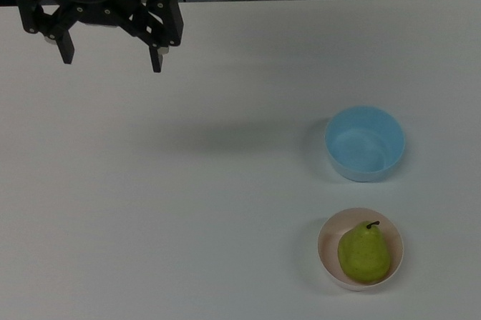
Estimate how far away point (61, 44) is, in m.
0.646
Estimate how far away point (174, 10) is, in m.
0.618
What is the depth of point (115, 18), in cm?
59.9
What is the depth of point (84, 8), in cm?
59.2
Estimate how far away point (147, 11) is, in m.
0.630
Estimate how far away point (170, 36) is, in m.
0.625
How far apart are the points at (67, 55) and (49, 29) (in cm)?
4.0
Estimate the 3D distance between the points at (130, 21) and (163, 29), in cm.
3.1
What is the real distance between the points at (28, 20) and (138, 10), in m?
0.105
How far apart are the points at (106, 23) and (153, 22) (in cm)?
4.6
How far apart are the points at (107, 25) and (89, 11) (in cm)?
2.1
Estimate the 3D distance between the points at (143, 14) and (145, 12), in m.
0.005
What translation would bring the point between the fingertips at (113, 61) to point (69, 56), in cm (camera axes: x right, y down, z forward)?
-4.4, -0.2, -0.8
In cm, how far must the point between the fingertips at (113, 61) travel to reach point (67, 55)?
4.6
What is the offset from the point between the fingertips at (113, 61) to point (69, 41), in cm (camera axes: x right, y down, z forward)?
-4.2, -1.6, -1.5
